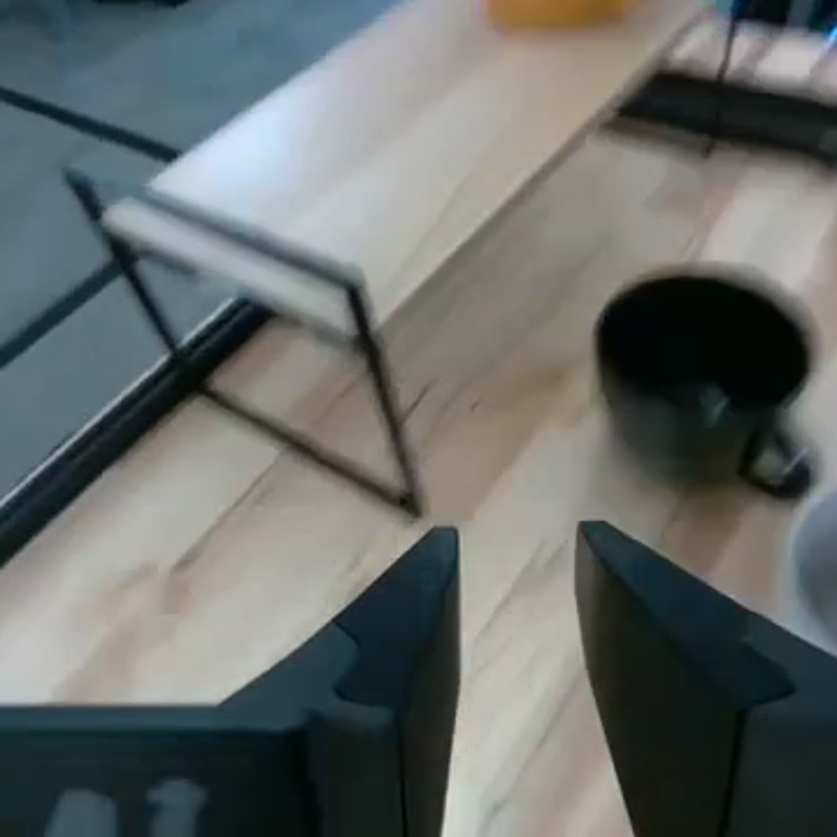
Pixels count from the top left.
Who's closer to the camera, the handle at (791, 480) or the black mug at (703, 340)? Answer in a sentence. Looking at the handle at (791, 480) and the black mug at (703, 340), what sits nearer the lens is the handle.
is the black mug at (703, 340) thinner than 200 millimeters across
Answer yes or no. yes
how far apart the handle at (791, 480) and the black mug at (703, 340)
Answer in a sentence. The distance of the handle at (791, 480) from the black mug at (703, 340) is about 4.1 inches.
